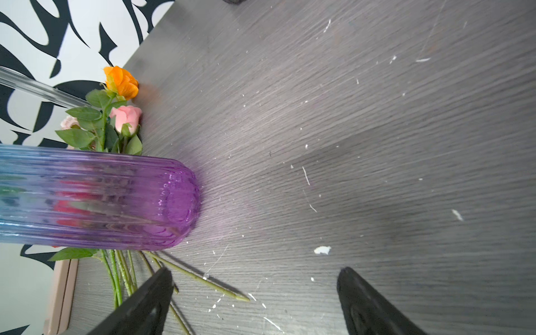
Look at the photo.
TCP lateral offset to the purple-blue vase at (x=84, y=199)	6.1 in to the left.
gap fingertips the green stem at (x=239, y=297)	4.2 in.
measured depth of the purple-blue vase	6.7 in.
